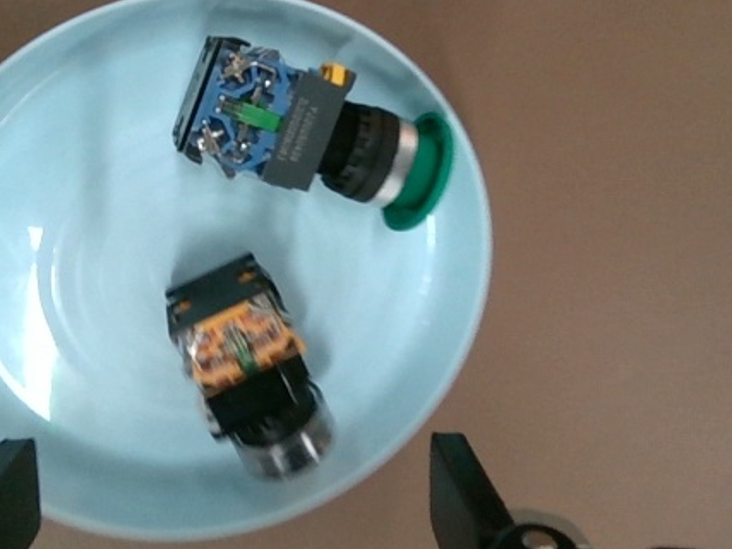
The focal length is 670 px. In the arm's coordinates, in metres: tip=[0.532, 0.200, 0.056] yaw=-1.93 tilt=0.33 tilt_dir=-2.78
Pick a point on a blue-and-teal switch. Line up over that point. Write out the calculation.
Blue-and-teal switch: pixel (292, 132)
Where the gripper would land: (215, 357)
Gap right in the picture ≈ 0.025 m
Gap up in the picture ≈ 0.069 m
Picture right, in the arm's axes = (cos(yaw), sin(yaw)) = (cos(-1.93), sin(-1.93)) = (-0.352, -0.936)
Picture up, in the arm's axes = (-sin(yaw), cos(yaw)) = (0.936, -0.352)
Move = gap right × picture right + gap up × picture up = 0.025 × (-0.352, -0.936) + 0.069 × (0.936, -0.352) = (0.056, -0.048) m
Target = tip + move = (0.532, 0.200) + (0.056, -0.048) = (0.588, 0.152) m
Length of the move = √(0.056² + (-0.048)²) = 0.074 m
Lined up already (within 0.02 m)? 0.074 ≥ 0.02, so no
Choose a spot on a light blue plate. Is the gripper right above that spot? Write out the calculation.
Light blue plate: pixel (54, 259)
Where the gripper would land: (215, 357)
Gap right in the picture ≈ -0.046 m
Gap up in the picture ≈ 0.026 m
Picture right, in the arm's axes = (cos(yaw), sin(yaw)) = (cos(-1.93), sin(-1.93)) = (-0.352, -0.936)
Picture up, in the arm's axes = (-sin(yaw), cos(yaw)) = (0.936, -0.352)
Move = gap right × picture right + gap up × picture up = -0.046 × (-0.352, -0.936) + 0.026 × (0.936, -0.352) = (0.041, 0.034) m
Target = tip + move = (0.532, 0.200) + (0.041, 0.034) = (0.573, 0.234) m
Length of the move = √(0.041² + 0.034²) = 0.053 m
Lined up (within 0.02 m)? 0.053 ≥ 0.02, so no
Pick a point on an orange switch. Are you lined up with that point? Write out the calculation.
Orange switch: pixel (249, 368)
Where the gripper would land: (215, 357)
Gap right in the picture ≈ 0.011 m
Gap up in the picture ≈ -0.006 m
Picture right, in the arm's axes = (cos(yaw), sin(yaw)) = (cos(-1.93), sin(-1.93)) = (-0.352, -0.936)
Picture up, in the arm's axes = (-sin(yaw), cos(yaw)) = (0.936, -0.352)
Move = gap right × picture right + gap up × picture up = 0.011 × (-0.352, -0.936) + (-0.006) × (0.936, -0.352) = (-0.009, -0.008) m
Target = tip + move = (0.532, 0.200) + (-0.009, -0.008) = (0.523, 0.192) m
Length of the move = √((-0.009)² + (-0.008)²) = 0.012 m
Lined up (within 0.02 m)? 0.012 < 0.02, so yes
